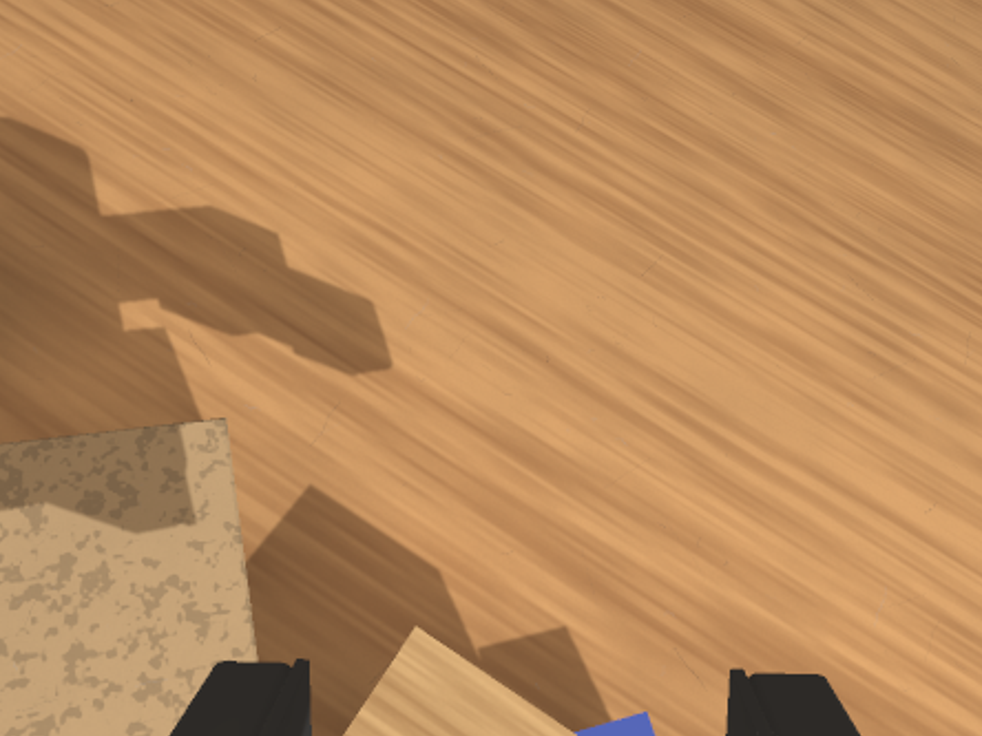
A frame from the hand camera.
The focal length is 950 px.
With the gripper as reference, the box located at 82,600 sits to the left.
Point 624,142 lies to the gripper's right.
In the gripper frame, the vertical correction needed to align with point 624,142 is 10 cm up.
